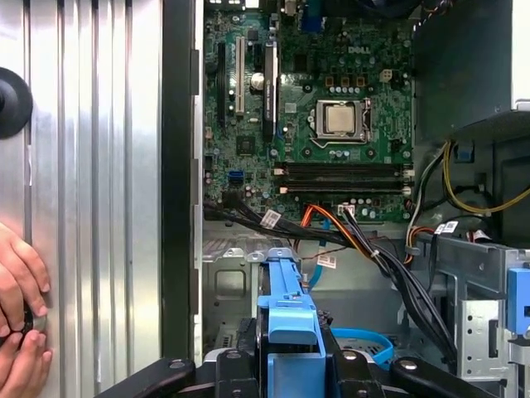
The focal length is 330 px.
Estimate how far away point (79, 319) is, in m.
0.391
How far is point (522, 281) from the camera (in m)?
0.233
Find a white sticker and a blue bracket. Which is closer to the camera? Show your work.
White sticker: pixel (271, 217), depth ≈ 30.9 cm
Blue bracket: pixel (295, 375), depth ≈ 11.6 cm
Comparison: 11.6 < 30.9
Closer to the camera: blue bracket
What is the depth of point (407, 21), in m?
0.380
